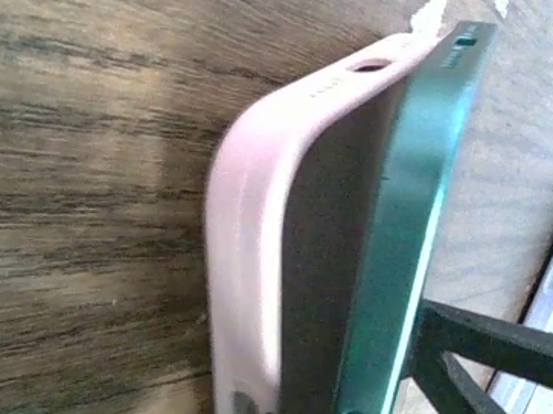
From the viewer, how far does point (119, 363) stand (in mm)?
93

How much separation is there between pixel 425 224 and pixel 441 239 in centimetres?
11.8

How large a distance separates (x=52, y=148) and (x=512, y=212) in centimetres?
20.9

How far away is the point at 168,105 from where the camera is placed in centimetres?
8.5

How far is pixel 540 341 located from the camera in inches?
5.77

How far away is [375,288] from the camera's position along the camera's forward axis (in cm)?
7.6

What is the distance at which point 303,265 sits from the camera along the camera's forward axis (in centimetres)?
10.2

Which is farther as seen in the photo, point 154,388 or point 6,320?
point 154,388

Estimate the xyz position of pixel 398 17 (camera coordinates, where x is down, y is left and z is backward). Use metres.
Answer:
(-0.039, -0.025, -0.128)

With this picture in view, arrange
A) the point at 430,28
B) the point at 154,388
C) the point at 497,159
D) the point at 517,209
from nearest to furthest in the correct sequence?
the point at 154,388 → the point at 430,28 → the point at 497,159 → the point at 517,209

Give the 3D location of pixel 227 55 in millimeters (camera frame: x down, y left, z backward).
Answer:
(-23, 8, -91)

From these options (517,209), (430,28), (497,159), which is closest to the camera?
(430,28)

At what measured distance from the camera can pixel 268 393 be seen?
0.085 m

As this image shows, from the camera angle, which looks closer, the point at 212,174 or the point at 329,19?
the point at 212,174

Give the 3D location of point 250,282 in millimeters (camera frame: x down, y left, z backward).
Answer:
(10, 4, -80)

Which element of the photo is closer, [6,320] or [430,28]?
[6,320]

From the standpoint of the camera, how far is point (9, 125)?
0.219 feet

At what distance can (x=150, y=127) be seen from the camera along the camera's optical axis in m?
0.083

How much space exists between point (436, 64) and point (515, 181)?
165 millimetres

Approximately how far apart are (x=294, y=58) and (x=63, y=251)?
0.052 meters

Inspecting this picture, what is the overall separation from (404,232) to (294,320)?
3.4 cm

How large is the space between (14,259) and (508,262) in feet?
0.761

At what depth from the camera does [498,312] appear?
0.281 m
